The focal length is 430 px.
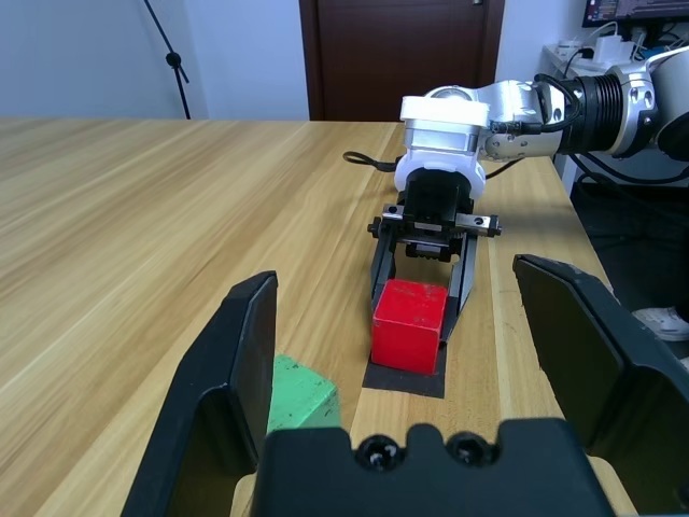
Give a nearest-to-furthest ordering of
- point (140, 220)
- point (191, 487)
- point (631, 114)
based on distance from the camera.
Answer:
point (191, 487), point (631, 114), point (140, 220)

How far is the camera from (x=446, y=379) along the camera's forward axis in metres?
0.261

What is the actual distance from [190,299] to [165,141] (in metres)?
0.445

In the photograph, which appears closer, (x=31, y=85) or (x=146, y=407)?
(x=146, y=407)

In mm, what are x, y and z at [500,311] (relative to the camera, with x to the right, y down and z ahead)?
(112, 37, 312)

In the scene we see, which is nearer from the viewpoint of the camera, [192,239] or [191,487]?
[191,487]

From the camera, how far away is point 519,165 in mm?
541

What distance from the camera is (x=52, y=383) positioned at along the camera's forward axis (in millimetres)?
262

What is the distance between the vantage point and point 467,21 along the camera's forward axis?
1547 mm

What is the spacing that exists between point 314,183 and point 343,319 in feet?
0.828

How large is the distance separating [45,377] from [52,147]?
562mm

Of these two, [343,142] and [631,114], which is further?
[343,142]

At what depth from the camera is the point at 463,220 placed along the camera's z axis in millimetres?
293

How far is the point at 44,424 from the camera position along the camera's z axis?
23.6 cm

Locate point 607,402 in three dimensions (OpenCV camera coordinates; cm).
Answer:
(4.7, 2.6, 7.7)

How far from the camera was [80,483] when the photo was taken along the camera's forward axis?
208mm

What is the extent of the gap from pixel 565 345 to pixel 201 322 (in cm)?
26.9

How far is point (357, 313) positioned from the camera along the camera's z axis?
316 millimetres

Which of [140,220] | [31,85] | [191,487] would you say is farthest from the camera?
[31,85]

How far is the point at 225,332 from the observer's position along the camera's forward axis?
8.6cm

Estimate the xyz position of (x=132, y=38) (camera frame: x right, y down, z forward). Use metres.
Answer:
(-0.774, -0.803, 1.511)

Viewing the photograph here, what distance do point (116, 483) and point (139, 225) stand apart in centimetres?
29.6

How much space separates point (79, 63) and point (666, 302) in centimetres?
203.0
